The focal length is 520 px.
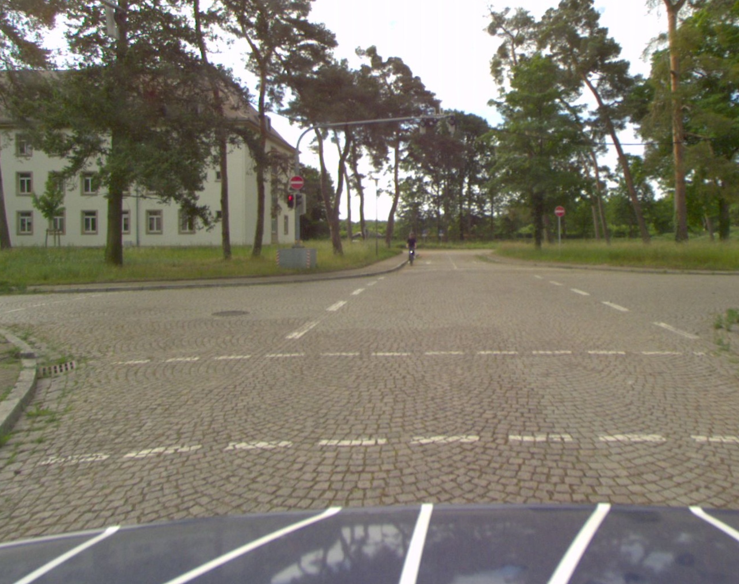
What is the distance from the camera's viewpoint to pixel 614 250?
85.6 ft

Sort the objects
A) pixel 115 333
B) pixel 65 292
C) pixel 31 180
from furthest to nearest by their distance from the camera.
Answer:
pixel 31 180 > pixel 65 292 > pixel 115 333

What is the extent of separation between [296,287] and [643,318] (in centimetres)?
1144

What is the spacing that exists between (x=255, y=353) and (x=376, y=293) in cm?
739

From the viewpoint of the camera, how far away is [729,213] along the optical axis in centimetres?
3200

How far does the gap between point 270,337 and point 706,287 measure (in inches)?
542

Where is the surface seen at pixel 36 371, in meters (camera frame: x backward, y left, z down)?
(-8.20, 4.64, 1.07)

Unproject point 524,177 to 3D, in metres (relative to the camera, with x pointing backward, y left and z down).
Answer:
(-33.47, -10.56, -7.63)

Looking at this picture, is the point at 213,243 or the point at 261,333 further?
the point at 213,243

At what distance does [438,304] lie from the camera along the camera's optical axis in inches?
501

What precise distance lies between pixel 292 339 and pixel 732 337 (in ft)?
23.5

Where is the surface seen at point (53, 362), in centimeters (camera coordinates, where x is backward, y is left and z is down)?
(-850, 459, 100)

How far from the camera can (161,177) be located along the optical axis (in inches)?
713

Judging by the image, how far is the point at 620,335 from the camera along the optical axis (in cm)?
848

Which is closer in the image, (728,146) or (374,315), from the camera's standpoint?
(374,315)

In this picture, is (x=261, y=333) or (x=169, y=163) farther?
(x=169, y=163)

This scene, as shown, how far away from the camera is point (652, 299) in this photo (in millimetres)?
13004

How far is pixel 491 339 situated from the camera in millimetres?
8288

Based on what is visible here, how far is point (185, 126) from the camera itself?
67.0ft

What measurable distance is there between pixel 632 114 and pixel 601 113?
3.17 m

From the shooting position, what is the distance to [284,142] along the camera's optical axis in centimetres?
5603

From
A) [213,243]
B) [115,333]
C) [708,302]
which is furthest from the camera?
[213,243]

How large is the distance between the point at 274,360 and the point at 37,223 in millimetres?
51620
